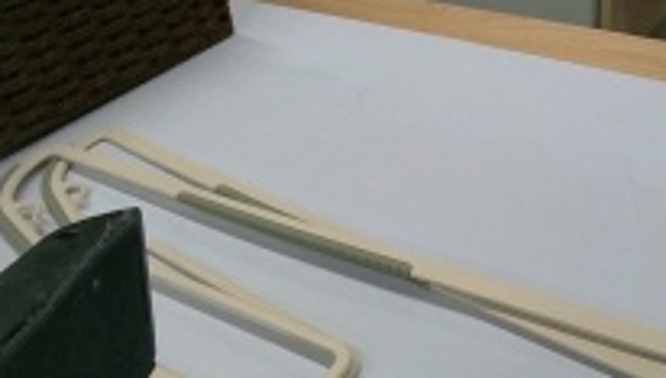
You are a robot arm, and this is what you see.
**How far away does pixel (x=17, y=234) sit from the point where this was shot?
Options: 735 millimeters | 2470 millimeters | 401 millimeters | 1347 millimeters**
401 millimeters

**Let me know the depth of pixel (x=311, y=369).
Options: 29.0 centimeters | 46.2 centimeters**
29.0 centimeters

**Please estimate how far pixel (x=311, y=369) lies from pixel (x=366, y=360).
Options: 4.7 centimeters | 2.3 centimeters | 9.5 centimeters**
2.3 centimeters

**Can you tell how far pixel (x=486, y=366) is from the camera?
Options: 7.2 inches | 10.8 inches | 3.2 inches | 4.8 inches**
10.8 inches

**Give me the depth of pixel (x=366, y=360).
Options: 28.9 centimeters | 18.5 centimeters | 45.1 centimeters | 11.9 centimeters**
28.9 centimeters

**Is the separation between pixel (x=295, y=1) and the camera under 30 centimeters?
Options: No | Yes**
No

